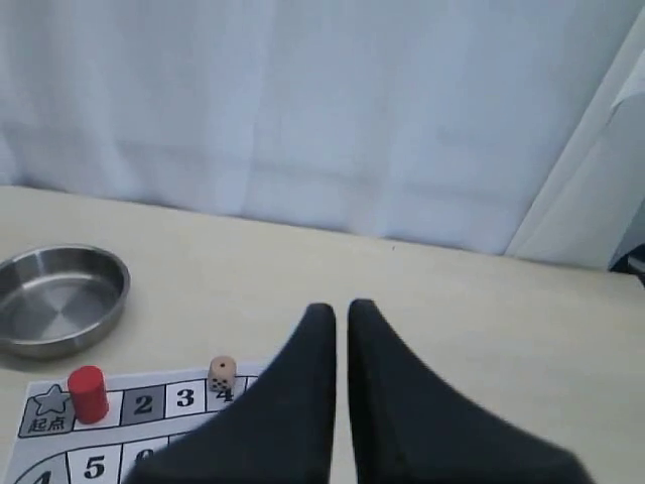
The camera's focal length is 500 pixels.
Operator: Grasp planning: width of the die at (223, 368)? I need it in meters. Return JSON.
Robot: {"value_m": 0.030}
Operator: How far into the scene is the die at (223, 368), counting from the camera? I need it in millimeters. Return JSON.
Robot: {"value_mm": 591}
